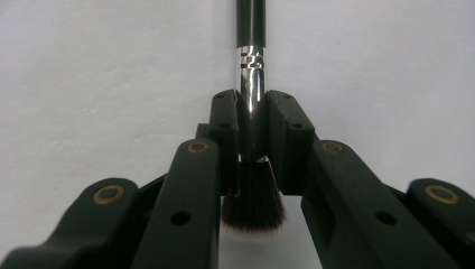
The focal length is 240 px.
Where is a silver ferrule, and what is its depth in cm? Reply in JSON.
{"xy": [250, 53], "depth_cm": 9.1}
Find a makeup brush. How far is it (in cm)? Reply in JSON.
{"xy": [252, 211], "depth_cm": 9.0}
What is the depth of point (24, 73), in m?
0.099
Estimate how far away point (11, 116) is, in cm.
9.9
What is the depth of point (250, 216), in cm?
9.0
